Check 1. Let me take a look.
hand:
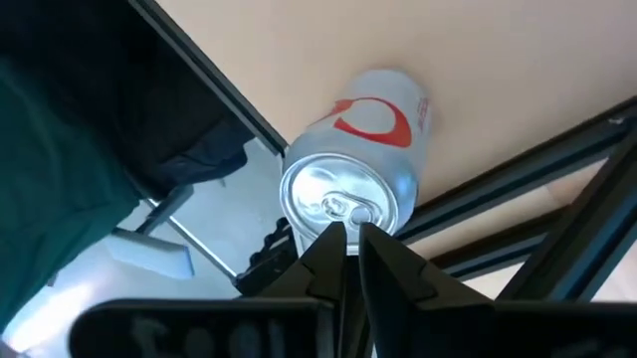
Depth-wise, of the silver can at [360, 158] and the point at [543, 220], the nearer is the silver can at [360, 158].
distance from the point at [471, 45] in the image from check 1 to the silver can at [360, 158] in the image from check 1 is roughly 4in
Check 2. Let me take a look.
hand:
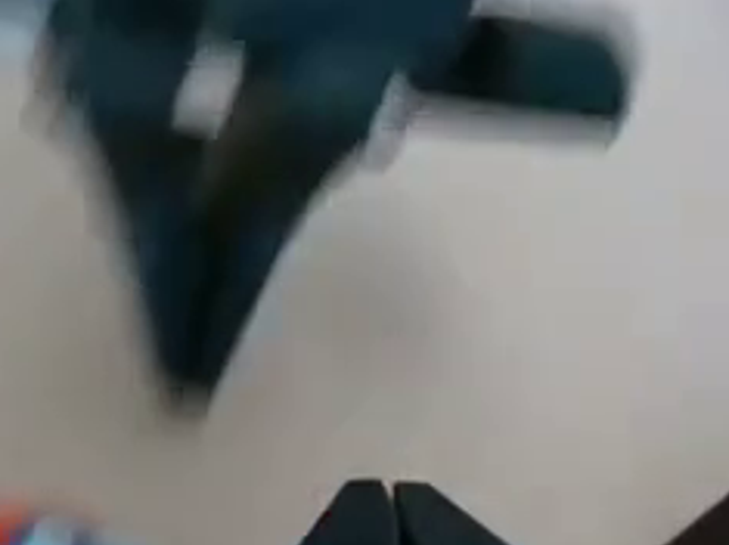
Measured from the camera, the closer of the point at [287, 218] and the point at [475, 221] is the point at [287, 218].
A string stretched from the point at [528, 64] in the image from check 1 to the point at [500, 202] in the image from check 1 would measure 3in.
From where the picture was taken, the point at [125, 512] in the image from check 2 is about 9in away.
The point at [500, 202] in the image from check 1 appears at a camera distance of 8in.
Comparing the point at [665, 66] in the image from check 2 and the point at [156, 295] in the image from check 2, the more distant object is the point at [665, 66] in the image from check 2.
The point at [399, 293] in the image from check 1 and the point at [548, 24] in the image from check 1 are 6in apart.
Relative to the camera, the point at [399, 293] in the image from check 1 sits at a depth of 3in.
